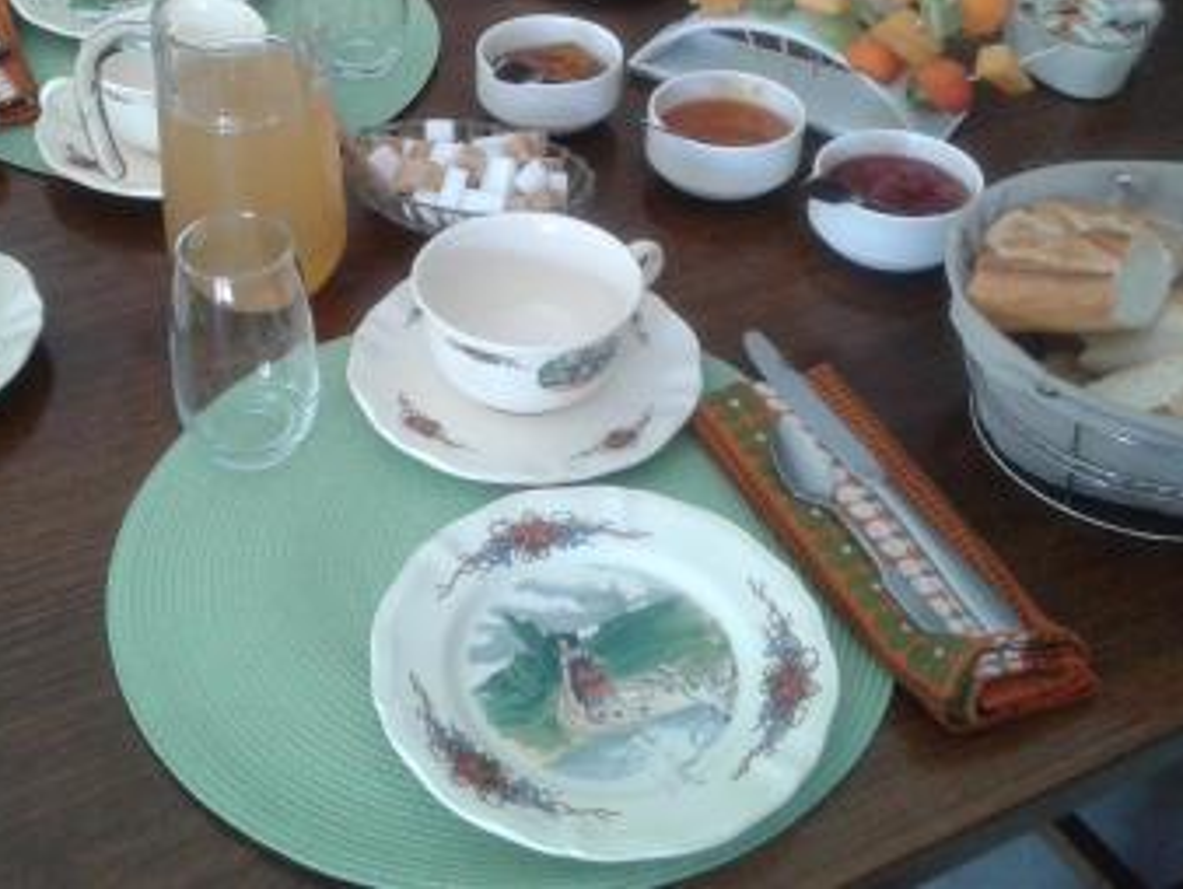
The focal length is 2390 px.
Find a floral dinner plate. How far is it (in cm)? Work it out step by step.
Pixel: (603, 673)
Edges: (372, 642), (834, 705)
Size in the image = √((834 - 372)² + (705 - 642)²) = 466 px
Physical size ≈ 23.2 cm
Depth = focal length × physical size / size in the image = 2390 × 23.2 / 466 = 119.0 cm
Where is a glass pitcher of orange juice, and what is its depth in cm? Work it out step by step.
Pixel: (229, 113)
Edges: (134, 15), (344, 246)
Size in the image = √((344 - 134)² + (246 - 15)²) = 312 px
Physical size ≈ 18.2 cm
Depth = focal length × physical size / size in the image = 2390 × 18.2 / 312 = 139.4 cm
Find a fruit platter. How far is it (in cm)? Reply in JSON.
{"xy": [834, 15], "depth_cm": 154.4}
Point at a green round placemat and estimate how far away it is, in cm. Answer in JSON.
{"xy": [348, 92], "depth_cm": 160.1}
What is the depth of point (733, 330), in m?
1.390
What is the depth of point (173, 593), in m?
1.224
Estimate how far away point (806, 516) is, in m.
1.249
